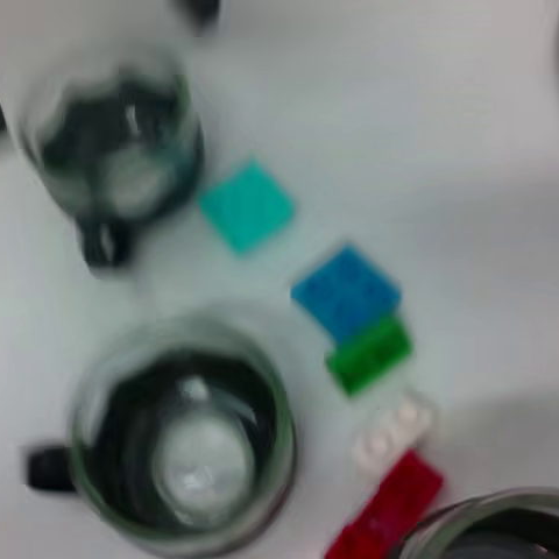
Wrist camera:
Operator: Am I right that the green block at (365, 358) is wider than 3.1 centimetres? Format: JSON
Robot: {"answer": false}
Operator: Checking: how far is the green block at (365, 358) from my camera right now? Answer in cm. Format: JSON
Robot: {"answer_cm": 24.9}
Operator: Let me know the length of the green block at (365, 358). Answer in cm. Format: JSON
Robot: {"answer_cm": 3.0}
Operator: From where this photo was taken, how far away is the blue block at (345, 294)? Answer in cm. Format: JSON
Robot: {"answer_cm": 26.8}
